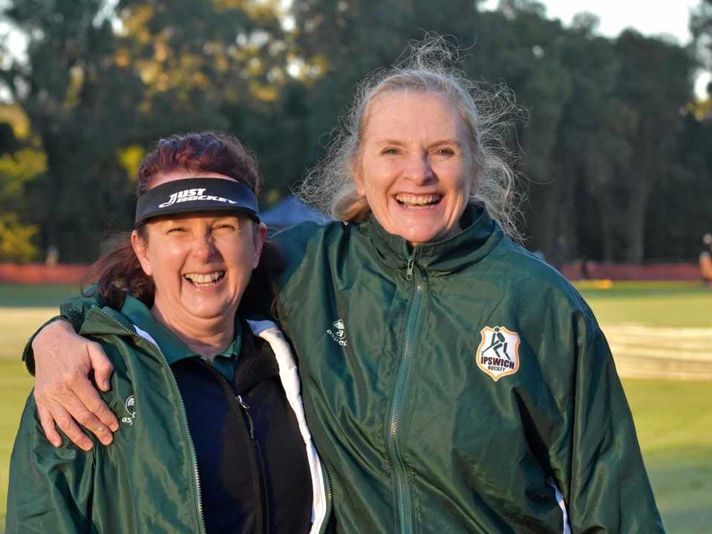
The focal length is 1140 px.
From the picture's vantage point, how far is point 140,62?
58.2m

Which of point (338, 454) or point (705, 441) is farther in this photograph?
point (705, 441)

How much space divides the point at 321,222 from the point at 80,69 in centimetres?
5045

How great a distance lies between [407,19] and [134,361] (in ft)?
162

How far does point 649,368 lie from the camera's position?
1217cm

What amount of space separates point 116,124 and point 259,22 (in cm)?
2136

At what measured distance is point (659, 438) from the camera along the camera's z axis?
8724mm

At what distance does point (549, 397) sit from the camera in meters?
2.98

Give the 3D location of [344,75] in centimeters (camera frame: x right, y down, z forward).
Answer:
(-51, -825, 4925)

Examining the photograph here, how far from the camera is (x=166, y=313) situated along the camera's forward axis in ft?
10.3

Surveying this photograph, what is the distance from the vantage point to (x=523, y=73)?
163 feet

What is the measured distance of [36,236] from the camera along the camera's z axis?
4786cm

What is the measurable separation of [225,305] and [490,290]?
0.72 meters

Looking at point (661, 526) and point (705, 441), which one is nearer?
point (661, 526)

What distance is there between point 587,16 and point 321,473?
190 feet

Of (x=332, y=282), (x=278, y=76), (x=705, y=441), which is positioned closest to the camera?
(x=332, y=282)

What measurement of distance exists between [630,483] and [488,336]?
53cm

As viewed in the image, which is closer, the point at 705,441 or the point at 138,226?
the point at 138,226

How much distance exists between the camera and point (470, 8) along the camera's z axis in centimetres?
5086

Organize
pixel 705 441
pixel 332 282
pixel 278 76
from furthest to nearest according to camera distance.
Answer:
pixel 278 76 → pixel 705 441 → pixel 332 282

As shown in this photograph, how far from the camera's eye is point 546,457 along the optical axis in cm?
304

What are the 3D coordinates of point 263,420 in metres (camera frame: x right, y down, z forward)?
(-0.25, 0.41, 3.07)

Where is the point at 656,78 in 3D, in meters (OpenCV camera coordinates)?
(14.96, -9.38, 57.11)
